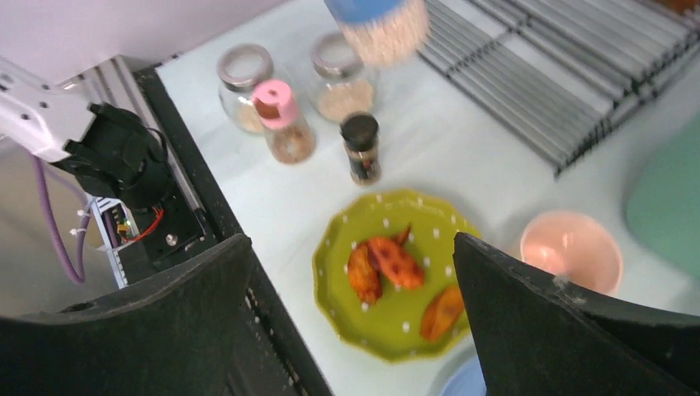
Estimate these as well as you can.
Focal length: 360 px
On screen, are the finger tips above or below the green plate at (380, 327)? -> In the picture, the finger tips are above the green plate at (380, 327).
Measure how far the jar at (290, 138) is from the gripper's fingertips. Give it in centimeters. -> About 32.3 cm straight-line.
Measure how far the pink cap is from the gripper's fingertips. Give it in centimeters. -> About 30.4 cm straight-line.
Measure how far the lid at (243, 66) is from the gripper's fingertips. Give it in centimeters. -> About 36.8 cm straight-line.
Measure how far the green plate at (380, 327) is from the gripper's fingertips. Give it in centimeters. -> About 26.3 cm straight-line.
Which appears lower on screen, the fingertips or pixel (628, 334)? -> In the picture, pixel (628, 334) appears lower than the fingertips.
